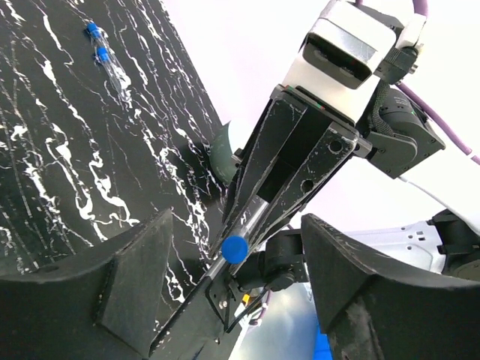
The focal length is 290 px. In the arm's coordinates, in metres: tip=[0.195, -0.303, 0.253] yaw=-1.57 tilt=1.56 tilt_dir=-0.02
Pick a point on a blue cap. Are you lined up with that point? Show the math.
Blue cap: pixel (234, 247)
Going straight down, the gripper lands at: (11, 301)
Gap right in the image: about 0.001 m
Gap up in the image: about -0.014 m (measured in the arm's xy plane; from this camera angle, the point appears above the landing spot)
Image right, in the arm's axes = (cos(yaw), sin(yaw)) = (cos(-1.57), sin(-1.57)) = (0.001, -1.000)
Image up, in the arm's axes = (-sin(yaw), cos(yaw)) = (1.000, 0.001)
Move = gap right * image right + gap up * image up = 0.001 * (0.001, -1.000) + (-0.014) * (1.000, 0.001) = (-0.014, -0.001) m
New position = tip + move = (0.195, -0.303) + (-0.014, -0.001) = (0.181, -0.304) m
Distance to move = sqrt((-0.014)^2 + (-0.001)^2) = 0.014 m
Lined up (within 0.02 m)? 0.014 < 0.02, so yes
